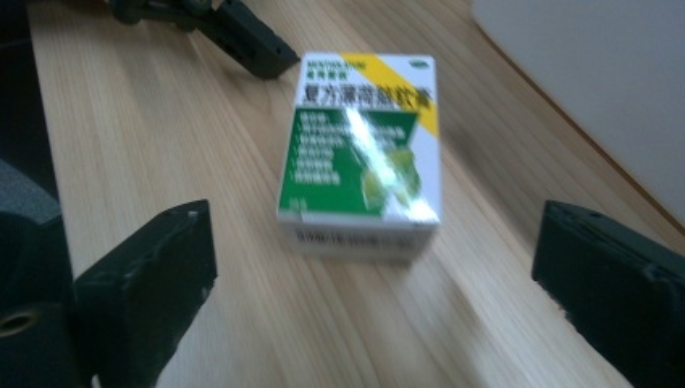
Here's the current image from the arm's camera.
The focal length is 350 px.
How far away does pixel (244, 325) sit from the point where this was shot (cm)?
Its depth is about 13.0 centimetres.

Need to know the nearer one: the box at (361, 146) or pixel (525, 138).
The box at (361, 146) is the nearer one.

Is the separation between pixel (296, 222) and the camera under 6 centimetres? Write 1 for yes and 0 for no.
0

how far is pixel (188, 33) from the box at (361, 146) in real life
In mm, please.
Estimated: 141 millimetres.

